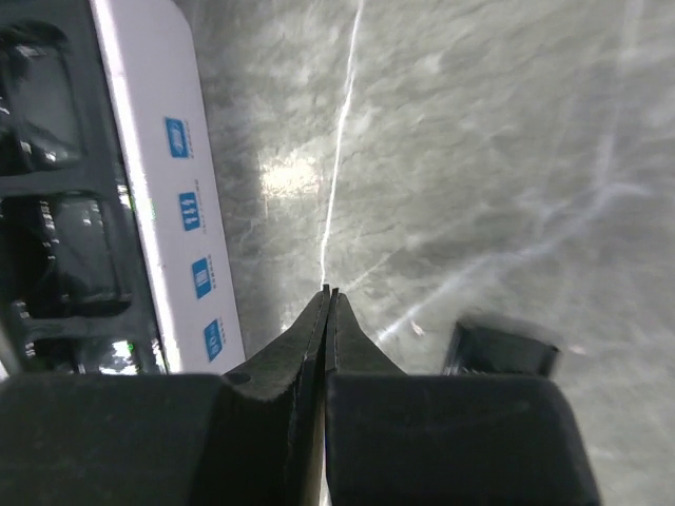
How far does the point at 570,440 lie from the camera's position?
3.1cm

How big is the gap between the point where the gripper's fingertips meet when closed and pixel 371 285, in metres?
0.059

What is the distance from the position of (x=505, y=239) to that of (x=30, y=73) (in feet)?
0.673

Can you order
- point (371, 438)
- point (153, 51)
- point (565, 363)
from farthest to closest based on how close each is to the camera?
point (565, 363) → point (153, 51) → point (371, 438)

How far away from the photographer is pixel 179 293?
16.5 centimetres

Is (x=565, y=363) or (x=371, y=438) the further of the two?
(x=565, y=363)

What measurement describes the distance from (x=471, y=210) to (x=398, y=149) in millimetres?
44

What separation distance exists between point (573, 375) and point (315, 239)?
14.2 cm

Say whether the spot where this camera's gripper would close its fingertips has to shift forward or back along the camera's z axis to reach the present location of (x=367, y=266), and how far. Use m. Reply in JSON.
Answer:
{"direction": "forward", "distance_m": 0.054}

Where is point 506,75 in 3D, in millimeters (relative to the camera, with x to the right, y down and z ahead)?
(69, -76, 177)

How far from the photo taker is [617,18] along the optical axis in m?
0.168

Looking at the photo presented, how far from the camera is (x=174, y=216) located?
165 millimetres

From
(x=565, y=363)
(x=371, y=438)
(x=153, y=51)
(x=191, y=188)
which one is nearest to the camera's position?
(x=371, y=438)

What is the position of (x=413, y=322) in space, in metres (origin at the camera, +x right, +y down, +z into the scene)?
(0.034, 0.035, 0.206)

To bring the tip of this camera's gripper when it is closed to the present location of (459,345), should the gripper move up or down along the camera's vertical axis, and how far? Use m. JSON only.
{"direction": "down", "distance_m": 0.027}

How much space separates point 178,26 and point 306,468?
18.5 cm

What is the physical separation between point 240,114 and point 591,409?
223 mm

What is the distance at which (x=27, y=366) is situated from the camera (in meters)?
0.182

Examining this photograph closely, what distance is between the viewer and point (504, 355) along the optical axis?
0.627 ft

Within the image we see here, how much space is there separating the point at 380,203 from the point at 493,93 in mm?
69

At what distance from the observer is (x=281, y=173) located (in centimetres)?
19.9

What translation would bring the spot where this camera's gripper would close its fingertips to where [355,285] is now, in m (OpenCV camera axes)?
(0.010, -0.002, 0.057)

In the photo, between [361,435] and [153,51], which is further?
[153,51]

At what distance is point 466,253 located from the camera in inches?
7.70

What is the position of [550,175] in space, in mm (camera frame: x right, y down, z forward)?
(91, -34, 184)

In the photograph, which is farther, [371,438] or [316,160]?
[316,160]

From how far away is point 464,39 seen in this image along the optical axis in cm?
17.7
